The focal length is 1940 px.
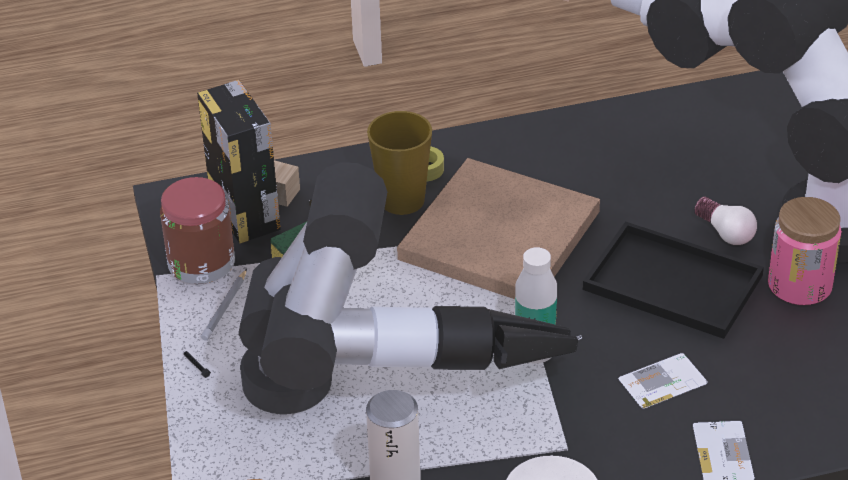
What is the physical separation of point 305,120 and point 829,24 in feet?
6.10

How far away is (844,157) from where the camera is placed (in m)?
2.21

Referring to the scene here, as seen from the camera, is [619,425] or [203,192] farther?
[203,192]

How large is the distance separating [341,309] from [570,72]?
210.4 centimetres

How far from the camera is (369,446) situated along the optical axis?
2.00 m

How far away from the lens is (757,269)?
90.13 inches

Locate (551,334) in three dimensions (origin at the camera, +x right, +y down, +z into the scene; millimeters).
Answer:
(135, 100, 2061)

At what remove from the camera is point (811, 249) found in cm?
219.8

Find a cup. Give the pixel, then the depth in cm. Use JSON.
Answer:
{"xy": [401, 158], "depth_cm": 232.6}

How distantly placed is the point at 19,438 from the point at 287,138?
35.63 inches

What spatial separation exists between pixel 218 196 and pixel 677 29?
0.60 metres

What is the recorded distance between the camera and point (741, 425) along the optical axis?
83.53 inches

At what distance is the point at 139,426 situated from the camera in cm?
330.8

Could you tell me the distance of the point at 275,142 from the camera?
3881 mm

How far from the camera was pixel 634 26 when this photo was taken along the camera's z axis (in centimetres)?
415.3

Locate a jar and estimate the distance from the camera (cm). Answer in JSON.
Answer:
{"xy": [805, 251], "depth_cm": 220.1}

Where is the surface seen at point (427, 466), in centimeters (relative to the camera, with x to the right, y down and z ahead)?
(0.4, 24.3, 208.5)

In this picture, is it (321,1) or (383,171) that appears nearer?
(383,171)
